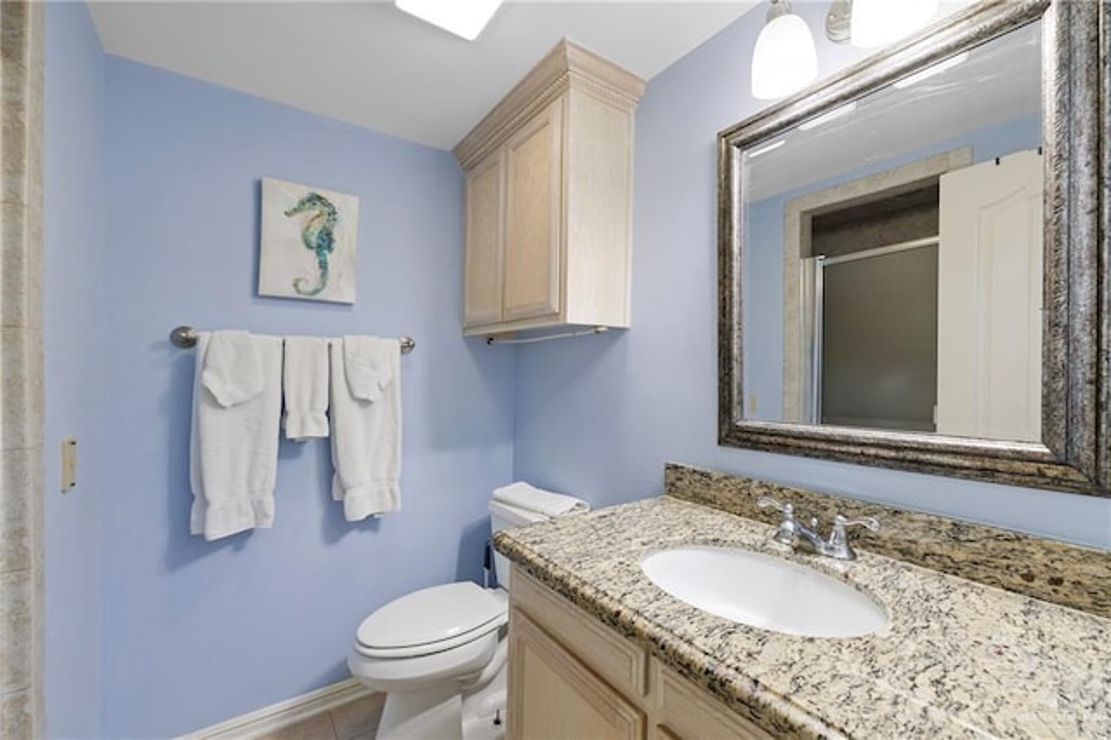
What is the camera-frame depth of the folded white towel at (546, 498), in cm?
180.8
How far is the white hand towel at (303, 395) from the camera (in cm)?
167.9
